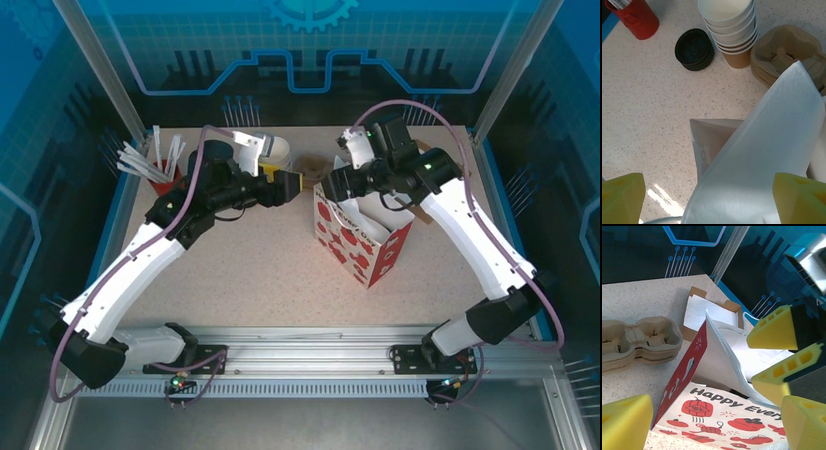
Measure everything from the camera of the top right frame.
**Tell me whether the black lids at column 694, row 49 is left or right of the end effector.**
Left, no doubt.

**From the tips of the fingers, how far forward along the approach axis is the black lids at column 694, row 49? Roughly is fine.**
Still 39cm.

